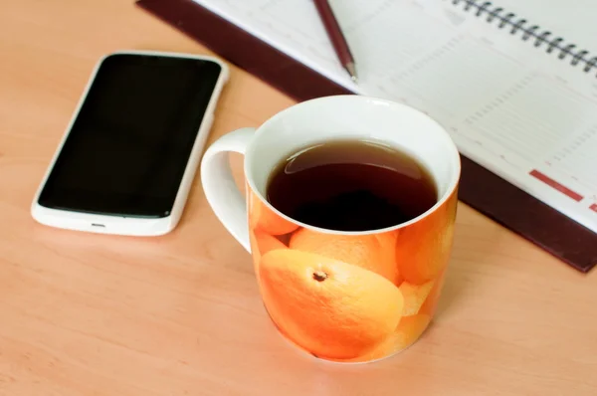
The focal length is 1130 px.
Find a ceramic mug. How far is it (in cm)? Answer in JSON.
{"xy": [332, 263], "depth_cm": 43.8}
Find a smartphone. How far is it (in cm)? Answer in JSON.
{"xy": [132, 144], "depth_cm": 57.9}
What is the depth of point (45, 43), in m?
0.67
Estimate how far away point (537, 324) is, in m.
0.50
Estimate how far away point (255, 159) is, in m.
0.47
